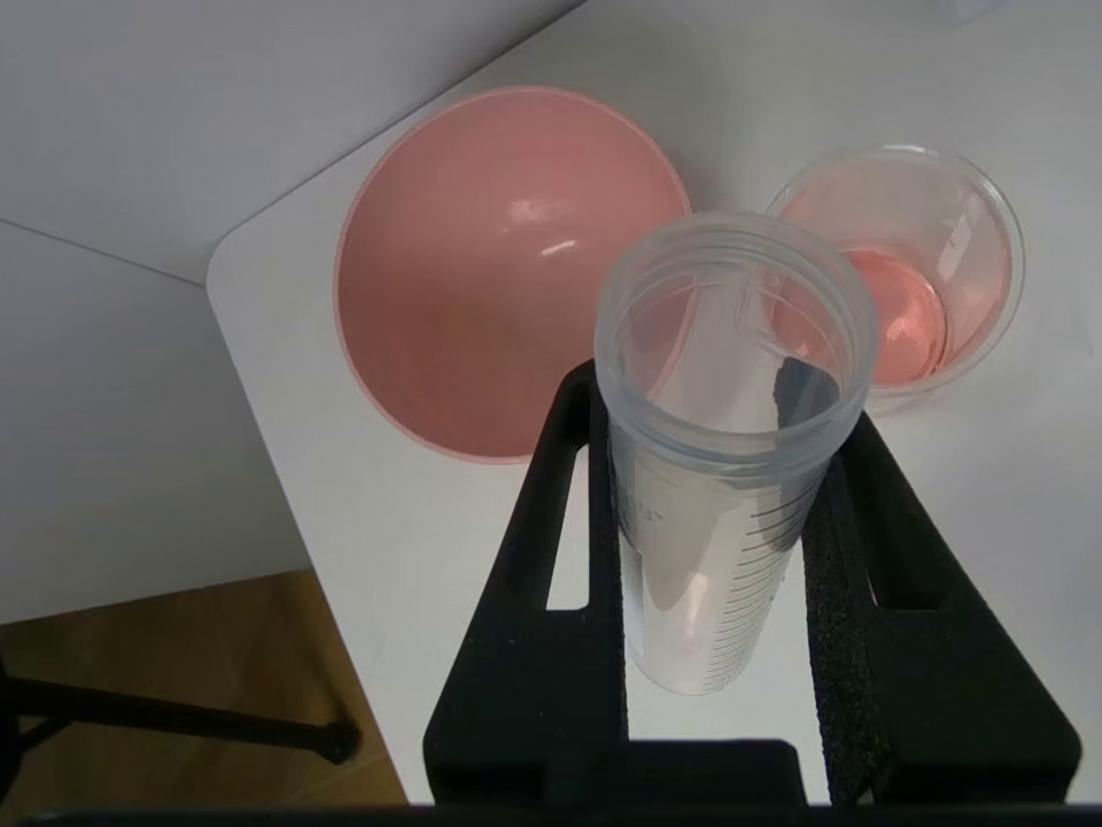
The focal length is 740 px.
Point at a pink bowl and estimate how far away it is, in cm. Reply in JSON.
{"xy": [525, 185], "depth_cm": 33.7}
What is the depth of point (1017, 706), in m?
0.07
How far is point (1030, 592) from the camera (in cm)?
30.6
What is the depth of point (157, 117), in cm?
31.6
